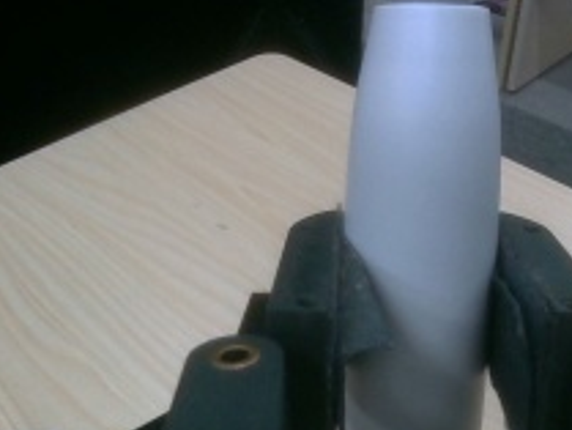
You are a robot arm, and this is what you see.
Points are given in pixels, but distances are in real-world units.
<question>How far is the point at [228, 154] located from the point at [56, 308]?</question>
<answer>About 17.9 cm, straight-line.</answer>
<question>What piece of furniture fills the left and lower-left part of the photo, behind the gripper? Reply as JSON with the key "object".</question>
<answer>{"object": "table"}</answer>
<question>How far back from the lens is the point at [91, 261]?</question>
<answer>Roughly 41.2 cm.</answer>
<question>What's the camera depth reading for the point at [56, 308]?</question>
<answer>The depth is 38.3 cm.</answer>
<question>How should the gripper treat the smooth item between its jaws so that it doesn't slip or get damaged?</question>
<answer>Grip firmly but gently</answer>
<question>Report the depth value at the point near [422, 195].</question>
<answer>About 8.3 cm.</answer>
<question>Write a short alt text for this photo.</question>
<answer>Robot gripper holding a smooth, pale tapered object</answer>
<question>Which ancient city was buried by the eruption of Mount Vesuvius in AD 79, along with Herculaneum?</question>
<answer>Pompeii</answer>
